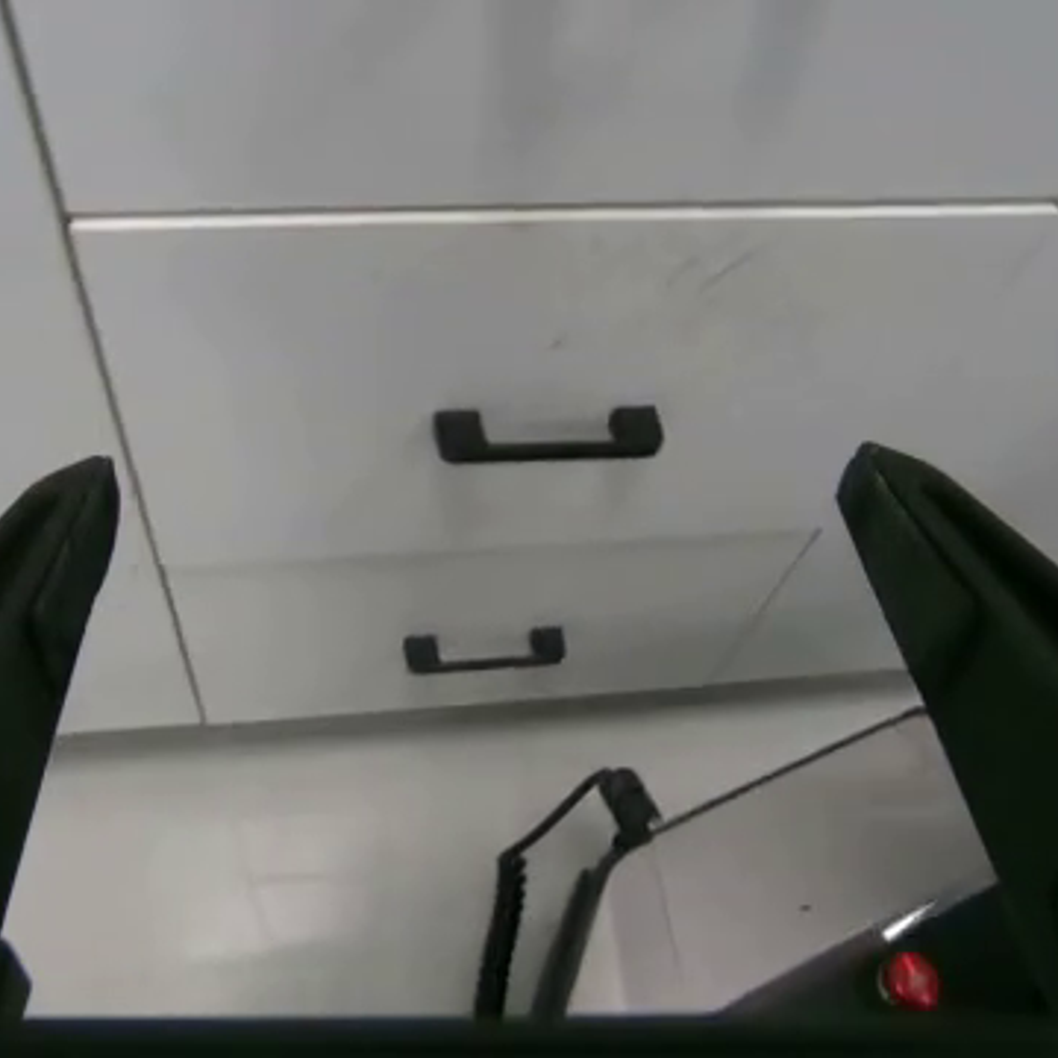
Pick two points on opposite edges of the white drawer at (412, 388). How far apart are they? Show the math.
Actual size ≈ 36.4 cm
Opposite edges: (118, 394), (920, 380)
Apparent size = √((920 − 118)² + (394 − 380)²) = 802 px
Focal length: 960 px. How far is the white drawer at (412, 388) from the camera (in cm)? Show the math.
Depth = focal length × actual size ÷ apparent size = 960 × 36.4 ÷ 802 = 43.6 cm
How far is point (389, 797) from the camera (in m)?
0.772
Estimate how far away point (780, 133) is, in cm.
32.9
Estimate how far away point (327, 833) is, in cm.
75.3
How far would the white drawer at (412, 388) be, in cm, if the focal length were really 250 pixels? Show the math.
Depth = focal length × actual size ÷ apparent size = 250 × 36.4 ÷ 802 = 11.3 cm
